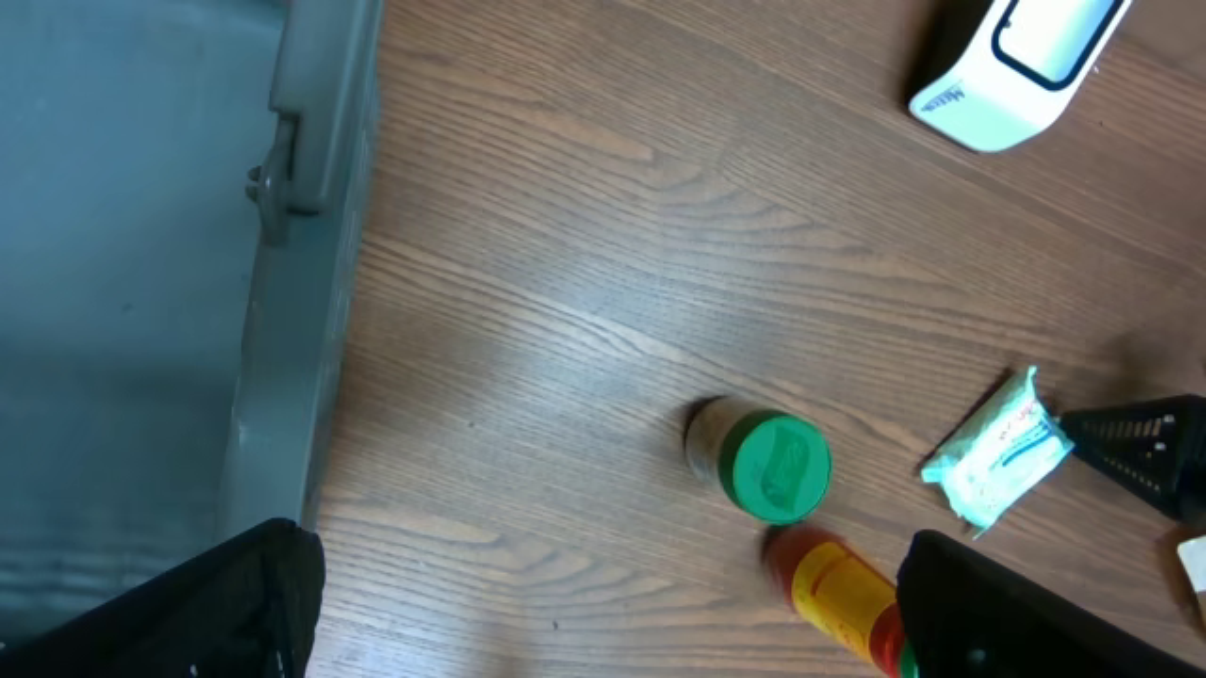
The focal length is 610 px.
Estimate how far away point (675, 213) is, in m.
0.432
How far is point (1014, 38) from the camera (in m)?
0.404
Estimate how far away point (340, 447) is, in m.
0.391
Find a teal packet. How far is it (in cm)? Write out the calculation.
Location: (1007, 445)
Edges: (949, 502), (1044, 410)
Size in the image = sqrt((1044 - 949)^2 + (502 - 410)^2) = 132 px
Real size: about 10.5 cm
Distance from the camera = focal length * real size / size in the image = 610 * 10.5 / 132 = 48.5 cm
